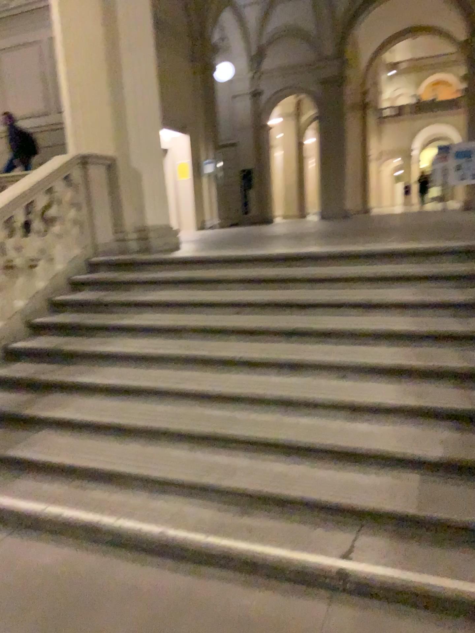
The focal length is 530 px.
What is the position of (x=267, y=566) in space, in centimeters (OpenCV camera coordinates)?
(14, 119, 244)

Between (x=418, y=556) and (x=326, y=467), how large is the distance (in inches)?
23.9

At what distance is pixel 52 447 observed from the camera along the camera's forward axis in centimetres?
326

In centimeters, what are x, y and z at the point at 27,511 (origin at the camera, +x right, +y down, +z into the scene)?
(-117, 113, 294)

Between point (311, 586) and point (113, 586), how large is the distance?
91cm

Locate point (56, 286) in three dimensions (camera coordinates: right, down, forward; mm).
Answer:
(-1687, -214, 4934)

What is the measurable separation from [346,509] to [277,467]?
41cm

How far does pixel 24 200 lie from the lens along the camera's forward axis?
4.55 m

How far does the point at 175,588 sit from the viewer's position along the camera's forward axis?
94.0 inches

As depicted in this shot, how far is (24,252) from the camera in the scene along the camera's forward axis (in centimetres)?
459

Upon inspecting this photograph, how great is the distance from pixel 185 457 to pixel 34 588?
956 mm

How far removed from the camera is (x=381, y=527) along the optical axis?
2479 mm

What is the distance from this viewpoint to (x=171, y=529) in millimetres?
2643

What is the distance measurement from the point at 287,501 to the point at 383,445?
1.93 feet

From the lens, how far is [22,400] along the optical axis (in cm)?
359

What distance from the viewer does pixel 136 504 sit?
2.85m

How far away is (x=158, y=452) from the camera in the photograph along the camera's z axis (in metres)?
3.03
